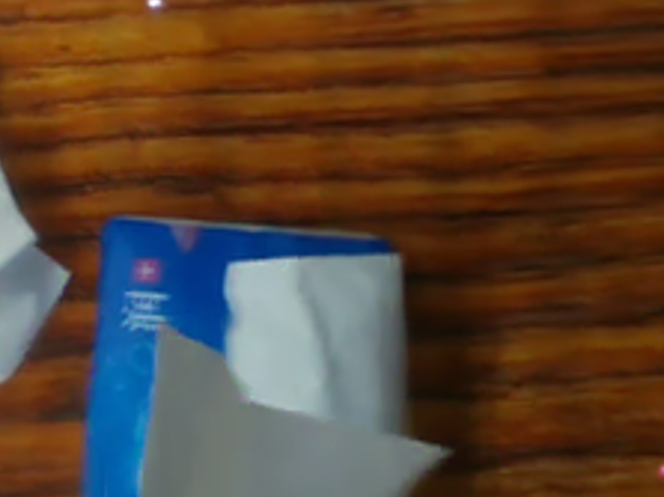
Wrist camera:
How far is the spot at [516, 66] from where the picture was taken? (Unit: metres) ~0.488 m
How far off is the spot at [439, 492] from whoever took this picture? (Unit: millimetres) ~482 mm
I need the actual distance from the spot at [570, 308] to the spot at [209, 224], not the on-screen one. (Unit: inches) ~5.4 in
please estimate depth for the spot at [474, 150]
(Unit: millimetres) ~486 mm
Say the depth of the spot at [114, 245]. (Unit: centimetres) ~42.8 cm
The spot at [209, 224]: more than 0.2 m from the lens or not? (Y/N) Y
